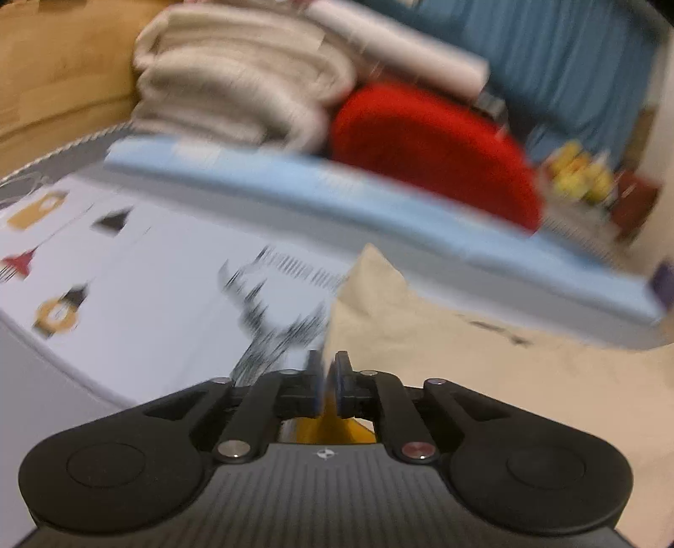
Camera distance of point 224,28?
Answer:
The camera is 60.0 cm from point 224,28.
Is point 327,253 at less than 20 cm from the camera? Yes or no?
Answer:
no
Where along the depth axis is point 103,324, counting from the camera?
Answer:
Approximately 24.5 cm.
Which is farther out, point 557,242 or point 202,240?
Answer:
point 557,242
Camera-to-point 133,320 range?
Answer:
Around 26.2 cm.
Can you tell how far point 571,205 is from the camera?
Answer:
The camera is 109.3 cm from point 571,205.
